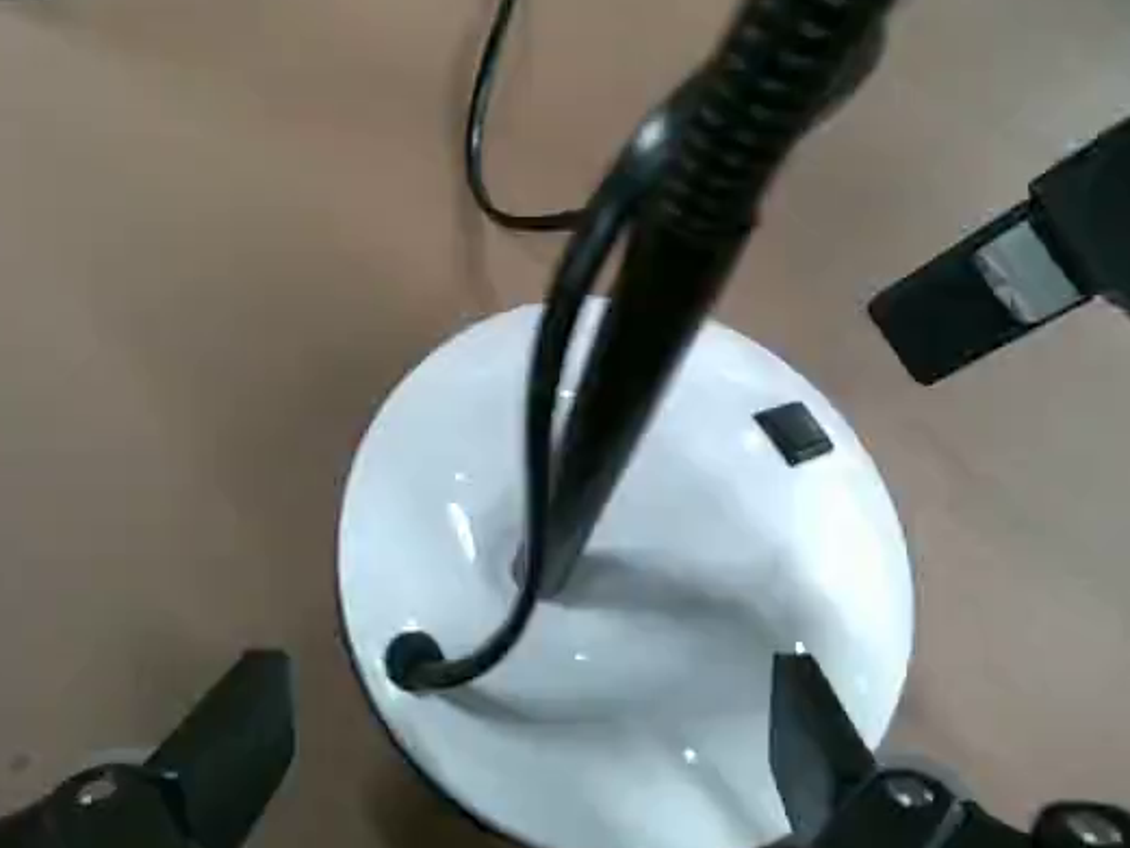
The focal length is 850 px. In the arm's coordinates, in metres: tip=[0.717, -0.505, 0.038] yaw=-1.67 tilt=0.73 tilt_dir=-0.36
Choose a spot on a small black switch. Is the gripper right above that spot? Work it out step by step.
Small black switch: pixel (794, 430)
Going straight down, the gripper lands at: (517, 695)
Error right in the image: about 0.069 m
Error up in the image: about 0.070 m
Image right, in the arm's axes = (cos(yaw), sin(yaw)) = (cos(-1.67), sin(-1.67)) = (-0.099, -0.995)
Image up, in the arm's axes = (-sin(yaw), cos(yaw)) = (0.995, -0.099)
Move = error right * image right + error up * image up = 0.069 * (-0.099, -0.995) + 0.070 * (0.995, -0.099) = (0.063, -0.076) m
Goal = tip + move = (0.717, -0.505) + (0.063, -0.076) = (0.780, -0.581) m
Length of the move = sqrt(0.063^2 + (-0.076)^2) = 0.099 m
Lined up (within 0.02 m)? 0.099 >= 0.02, so no
